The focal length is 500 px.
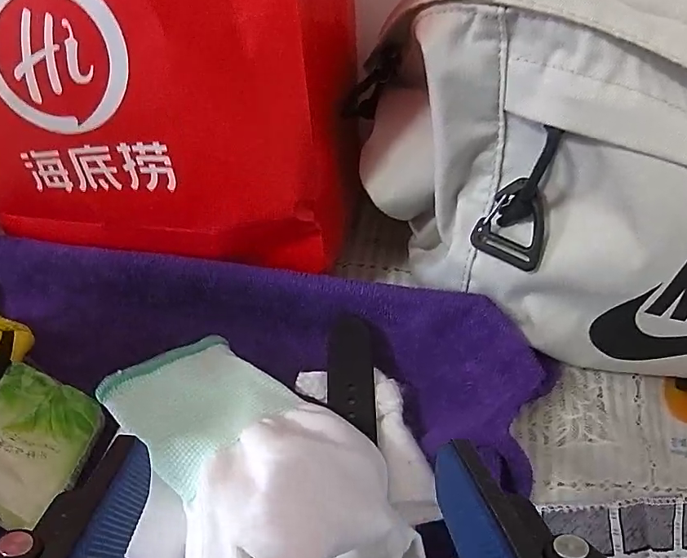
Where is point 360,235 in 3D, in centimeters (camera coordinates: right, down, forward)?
(1.1, -2.7, 31.6)

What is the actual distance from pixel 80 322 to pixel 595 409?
289 millimetres

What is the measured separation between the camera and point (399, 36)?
22.4 cm

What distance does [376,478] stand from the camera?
165mm

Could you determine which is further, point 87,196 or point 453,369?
point 87,196

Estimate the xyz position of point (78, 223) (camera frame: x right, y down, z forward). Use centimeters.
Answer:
(-15.1, -3.4, 25.9)

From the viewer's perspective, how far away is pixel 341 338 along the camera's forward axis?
233 millimetres

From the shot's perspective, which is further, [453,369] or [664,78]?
[453,369]

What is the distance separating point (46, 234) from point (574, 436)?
0.321m

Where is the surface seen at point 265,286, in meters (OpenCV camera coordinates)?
(-0.038, 0.004, 0.247)

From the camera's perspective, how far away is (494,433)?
7.23 inches

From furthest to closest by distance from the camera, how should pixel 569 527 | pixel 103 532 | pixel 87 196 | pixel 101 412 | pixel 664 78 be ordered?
pixel 87 196 > pixel 101 412 > pixel 569 527 > pixel 664 78 > pixel 103 532

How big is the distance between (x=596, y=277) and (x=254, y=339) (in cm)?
16.7

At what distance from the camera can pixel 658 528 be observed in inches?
7.11

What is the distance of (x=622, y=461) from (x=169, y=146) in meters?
0.261

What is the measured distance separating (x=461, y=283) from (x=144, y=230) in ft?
0.540

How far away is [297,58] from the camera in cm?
18.1

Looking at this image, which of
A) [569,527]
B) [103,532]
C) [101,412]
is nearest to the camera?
[103,532]

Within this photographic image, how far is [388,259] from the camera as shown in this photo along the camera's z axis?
304 mm

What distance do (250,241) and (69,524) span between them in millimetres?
188

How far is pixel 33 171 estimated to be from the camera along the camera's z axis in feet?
0.769

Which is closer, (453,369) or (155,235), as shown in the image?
(453,369)

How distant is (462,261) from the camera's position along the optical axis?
9.05 inches
